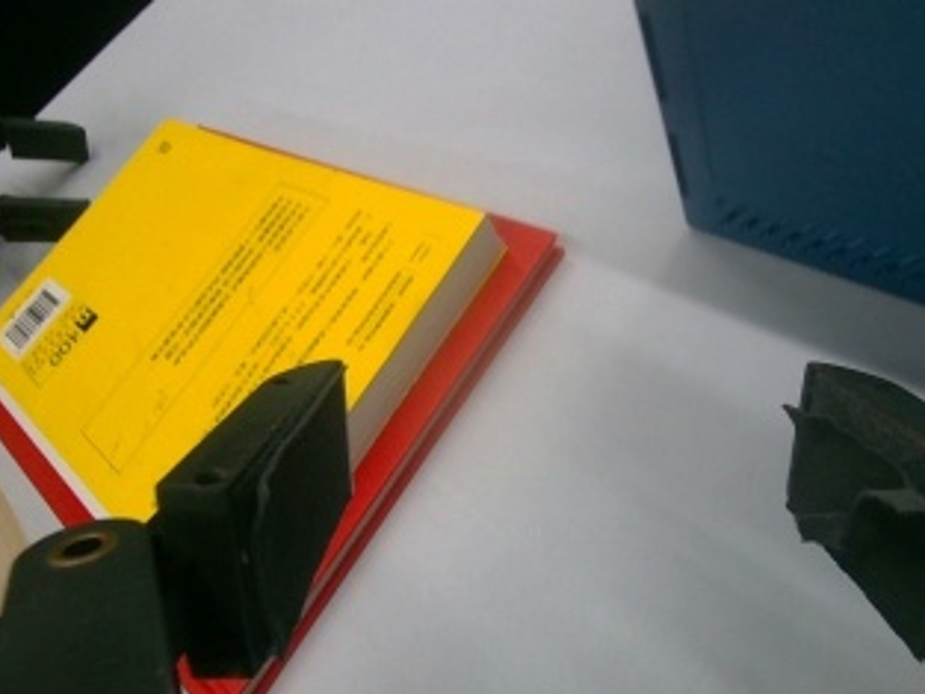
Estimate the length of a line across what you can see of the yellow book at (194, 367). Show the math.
Physical size ~ 14.3 cm
Edge pixels: (85, 494), (360, 177)
Size in the image = sqrt((360 - 85)**2 + (494 - 177)**2) = 420 px
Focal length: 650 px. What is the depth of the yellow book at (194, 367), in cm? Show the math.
Distance from the camera = focal length * physical size / size in the image = 650 * 14.3 / 420 = 22.1 cm
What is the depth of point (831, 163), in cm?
14.4
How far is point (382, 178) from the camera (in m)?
0.277
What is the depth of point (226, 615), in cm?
6.7
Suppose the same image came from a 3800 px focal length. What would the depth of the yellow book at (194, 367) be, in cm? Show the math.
Distance from the camera = focal length * physical size / size in the image = 3800 * 14.3 / 420 = 129.4 cm
